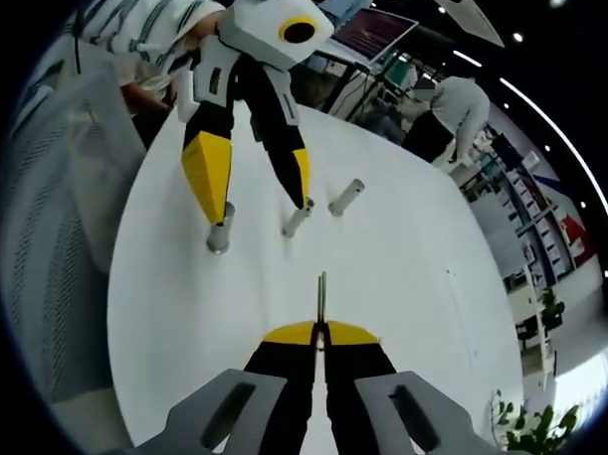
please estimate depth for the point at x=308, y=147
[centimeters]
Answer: 39.9
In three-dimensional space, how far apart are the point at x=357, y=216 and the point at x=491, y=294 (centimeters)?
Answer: 60.7
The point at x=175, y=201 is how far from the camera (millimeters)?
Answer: 220
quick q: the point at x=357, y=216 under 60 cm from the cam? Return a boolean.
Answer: true
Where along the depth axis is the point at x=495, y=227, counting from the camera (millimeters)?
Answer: 711
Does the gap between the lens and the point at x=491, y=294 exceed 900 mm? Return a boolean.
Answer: false
